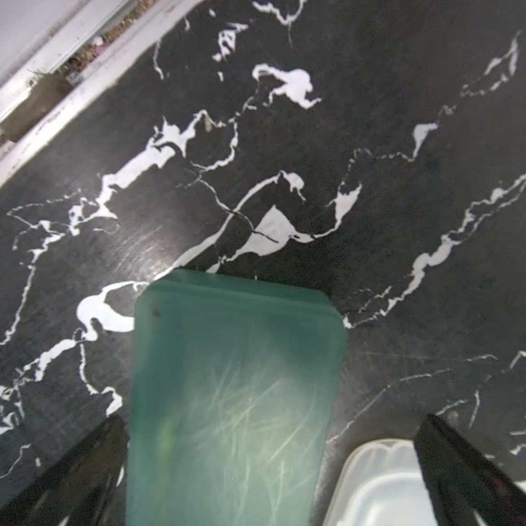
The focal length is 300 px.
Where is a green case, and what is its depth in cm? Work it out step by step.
Position in the image: (240, 345)
Edges: (131, 402), (330, 411)
Apparent span = √((330 - 131)² + (411 - 402)²) = 199 px
Real span ≈ 6.6 cm
Depth = focal length × real span / apparent span = 300 × 6.6 / 199 = 9.9 cm
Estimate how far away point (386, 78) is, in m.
0.101
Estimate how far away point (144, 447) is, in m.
0.101
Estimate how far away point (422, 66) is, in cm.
10.0
